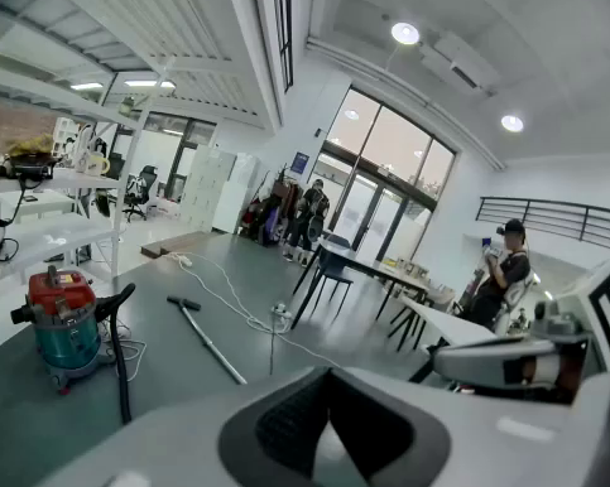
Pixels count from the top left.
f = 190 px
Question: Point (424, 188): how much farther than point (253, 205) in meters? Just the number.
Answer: 0.91

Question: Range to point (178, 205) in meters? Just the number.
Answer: 4.11

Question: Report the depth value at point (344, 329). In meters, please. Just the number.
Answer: 1.75

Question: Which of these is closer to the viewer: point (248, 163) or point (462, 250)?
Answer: point (248, 163)

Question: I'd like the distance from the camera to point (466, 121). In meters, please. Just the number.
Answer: 3.61

